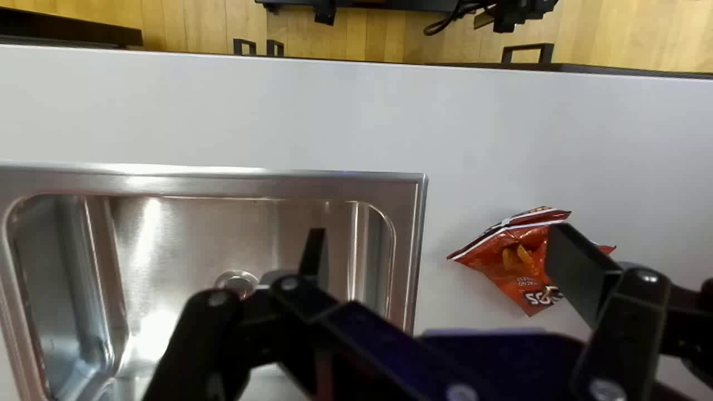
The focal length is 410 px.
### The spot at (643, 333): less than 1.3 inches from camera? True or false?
false

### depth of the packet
17 inches

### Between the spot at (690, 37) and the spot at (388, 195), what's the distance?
57 inches

